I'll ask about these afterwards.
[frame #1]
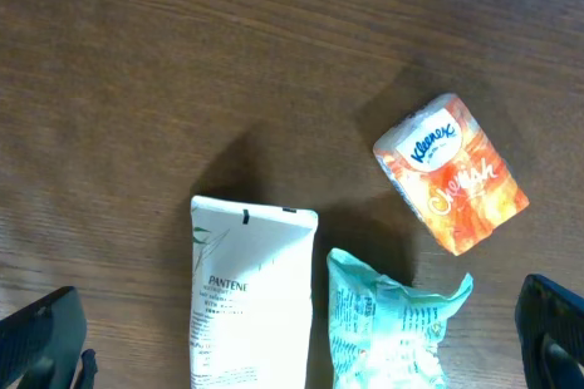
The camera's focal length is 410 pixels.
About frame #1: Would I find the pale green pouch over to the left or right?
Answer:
right
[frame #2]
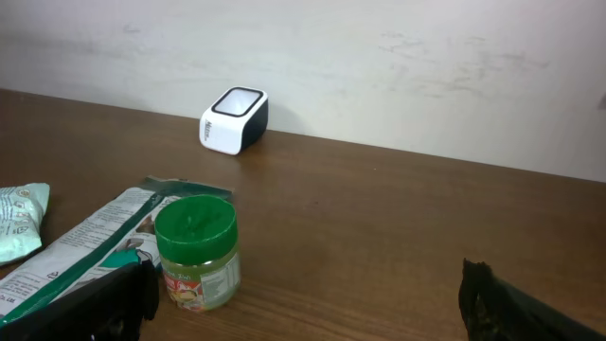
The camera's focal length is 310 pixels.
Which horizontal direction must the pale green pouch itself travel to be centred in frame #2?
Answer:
right
